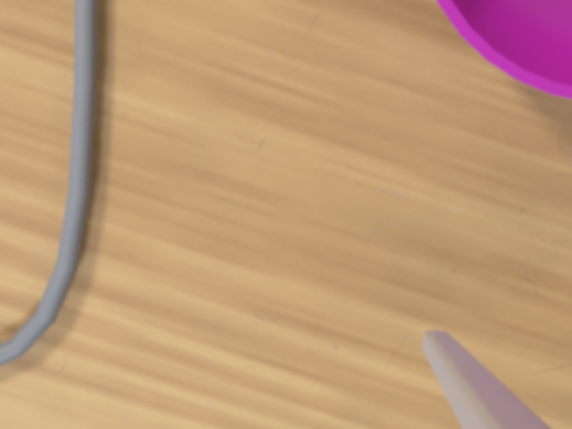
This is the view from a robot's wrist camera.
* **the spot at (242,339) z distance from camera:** 0.258 meters
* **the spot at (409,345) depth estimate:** 0.265 meters
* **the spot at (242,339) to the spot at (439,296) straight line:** 0.060 meters
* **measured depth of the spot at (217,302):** 0.254 meters
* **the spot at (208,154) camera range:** 0.243 meters
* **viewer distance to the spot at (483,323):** 0.266 meters
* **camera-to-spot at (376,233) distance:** 0.255 meters
